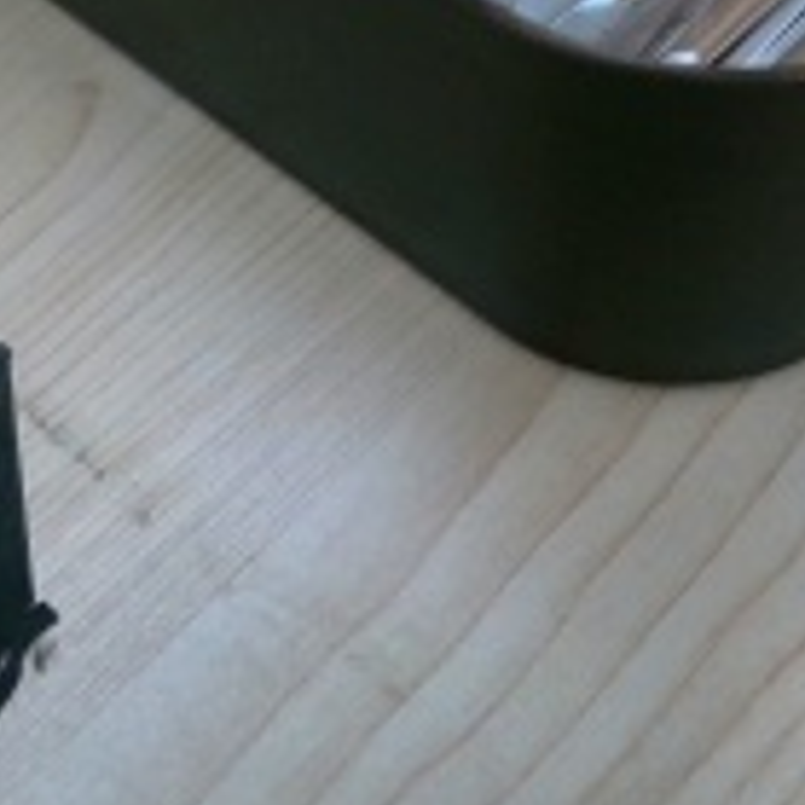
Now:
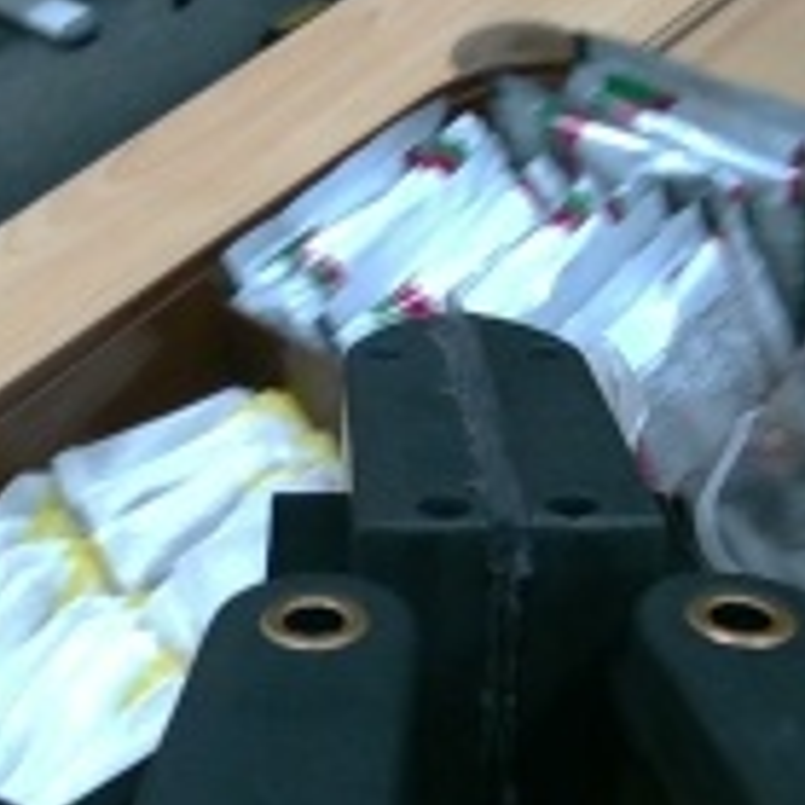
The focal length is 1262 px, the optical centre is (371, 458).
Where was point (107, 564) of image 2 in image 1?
out of view
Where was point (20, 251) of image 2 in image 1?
out of view
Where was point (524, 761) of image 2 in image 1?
moved
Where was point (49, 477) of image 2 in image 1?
out of view
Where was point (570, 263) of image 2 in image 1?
out of view
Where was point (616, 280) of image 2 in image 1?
out of view
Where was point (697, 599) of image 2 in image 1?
on the gripper
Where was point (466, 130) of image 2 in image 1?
out of view
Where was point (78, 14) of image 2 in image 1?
out of view
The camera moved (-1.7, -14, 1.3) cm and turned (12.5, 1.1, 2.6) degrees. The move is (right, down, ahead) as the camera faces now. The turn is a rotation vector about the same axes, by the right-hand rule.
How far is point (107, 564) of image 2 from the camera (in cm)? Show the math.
Match in image 1: out of view, so can't triangulate
Depth by eye: about 28.3 cm
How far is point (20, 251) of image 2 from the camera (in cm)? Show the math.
Match in image 1: out of view, so can't triangulate
Depth by eye: about 41.7 cm
